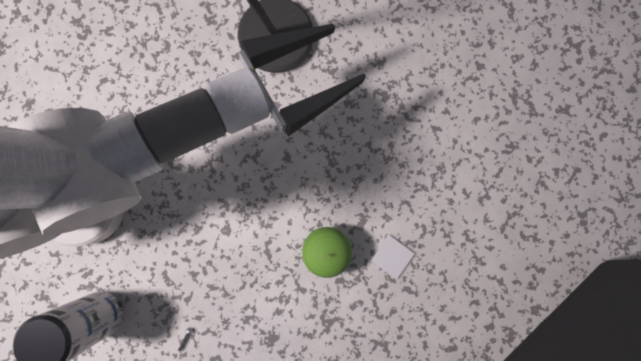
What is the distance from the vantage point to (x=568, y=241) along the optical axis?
556mm

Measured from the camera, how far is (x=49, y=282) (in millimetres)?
533

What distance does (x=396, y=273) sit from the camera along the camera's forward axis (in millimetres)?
541

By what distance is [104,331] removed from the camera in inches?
18.99

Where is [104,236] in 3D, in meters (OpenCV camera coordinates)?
(-0.311, 0.080, 0.518)

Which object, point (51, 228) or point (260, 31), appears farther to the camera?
point (260, 31)

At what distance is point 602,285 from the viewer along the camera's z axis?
19.72 inches

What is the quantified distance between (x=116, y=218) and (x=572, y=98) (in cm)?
72.0

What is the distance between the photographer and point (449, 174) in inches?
21.99

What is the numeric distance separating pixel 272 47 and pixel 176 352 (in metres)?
0.449

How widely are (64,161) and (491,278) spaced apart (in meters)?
0.560

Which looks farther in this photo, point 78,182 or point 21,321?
point 21,321

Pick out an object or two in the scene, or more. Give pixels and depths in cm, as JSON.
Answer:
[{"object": "can", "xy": [68, 329], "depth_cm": 41.6}, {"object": "tile", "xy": [392, 256], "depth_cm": 54.2}]

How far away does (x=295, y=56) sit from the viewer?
1.794ft

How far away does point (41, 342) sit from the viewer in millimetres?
410

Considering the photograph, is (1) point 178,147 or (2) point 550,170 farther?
(2) point 550,170

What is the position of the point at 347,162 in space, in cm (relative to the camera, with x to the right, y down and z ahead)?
(4.1, -2.7, 55.6)

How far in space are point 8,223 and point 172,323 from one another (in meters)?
0.261
